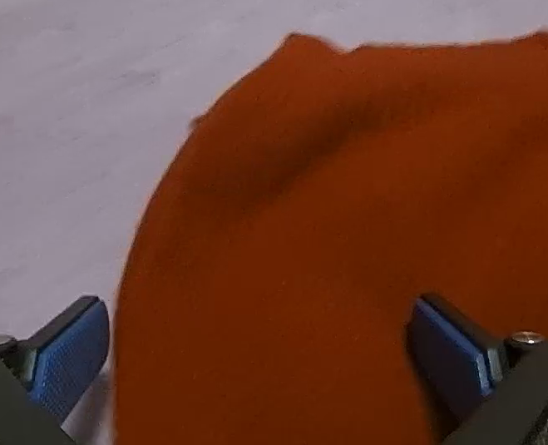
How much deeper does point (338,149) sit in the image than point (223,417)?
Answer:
60 mm
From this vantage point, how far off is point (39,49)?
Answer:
277 mm
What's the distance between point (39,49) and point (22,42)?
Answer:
16 mm
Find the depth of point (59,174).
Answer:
219 mm
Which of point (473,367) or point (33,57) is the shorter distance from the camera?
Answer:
point (473,367)
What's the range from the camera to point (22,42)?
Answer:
283 mm
